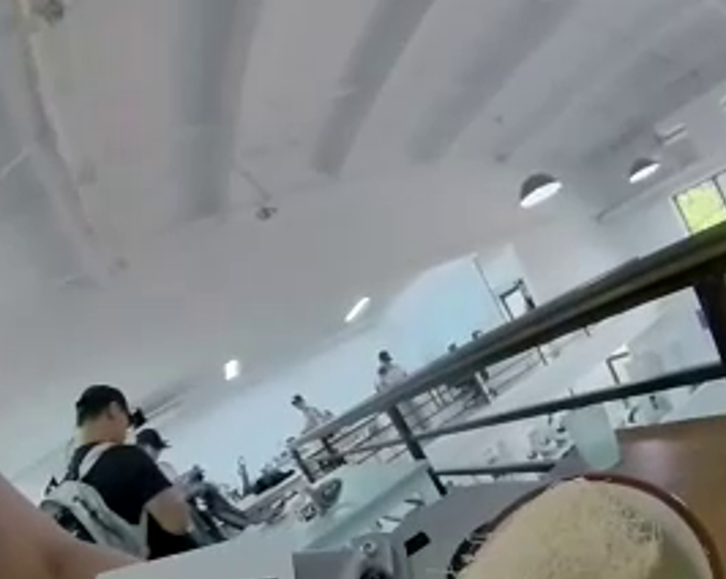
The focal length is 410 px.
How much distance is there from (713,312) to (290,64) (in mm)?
3478

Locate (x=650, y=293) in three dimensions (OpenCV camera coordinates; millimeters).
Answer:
(488, -21, 617)

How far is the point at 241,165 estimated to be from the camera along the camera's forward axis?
399.4cm

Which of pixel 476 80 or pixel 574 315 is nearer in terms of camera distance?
pixel 574 315

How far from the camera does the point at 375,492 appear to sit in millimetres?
1223

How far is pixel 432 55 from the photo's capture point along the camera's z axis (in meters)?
3.63

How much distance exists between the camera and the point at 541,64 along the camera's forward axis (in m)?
3.89

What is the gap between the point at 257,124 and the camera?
3.68m

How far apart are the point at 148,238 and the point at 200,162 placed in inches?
38.75

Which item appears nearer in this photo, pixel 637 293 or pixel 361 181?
pixel 637 293

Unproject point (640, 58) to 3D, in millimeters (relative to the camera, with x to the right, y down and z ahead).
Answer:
(2702, -2704, 3827)

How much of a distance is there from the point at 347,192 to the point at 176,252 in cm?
180.7

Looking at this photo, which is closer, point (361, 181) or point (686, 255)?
point (686, 255)

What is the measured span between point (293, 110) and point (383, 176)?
1.34 m

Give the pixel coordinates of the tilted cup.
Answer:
(700, 542)

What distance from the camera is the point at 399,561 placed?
0.393 ft

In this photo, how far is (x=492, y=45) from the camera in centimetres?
362.6

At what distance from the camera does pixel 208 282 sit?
4.35m
